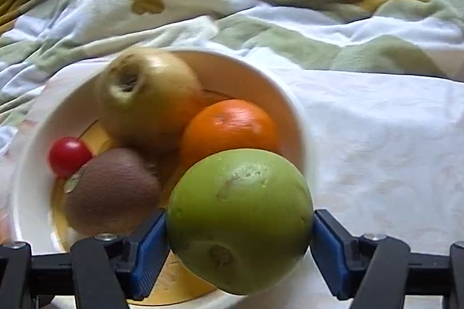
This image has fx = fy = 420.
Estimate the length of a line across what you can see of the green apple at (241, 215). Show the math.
Physical size ≈ 4.6 cm
Edges: (204, 279), (278, 155)
Apparent size = sqrt((278 - 204)^2 + (279 - 155)^2) = 144 px
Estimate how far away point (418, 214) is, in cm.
23.2
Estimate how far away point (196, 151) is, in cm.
23.4
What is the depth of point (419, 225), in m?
0.228
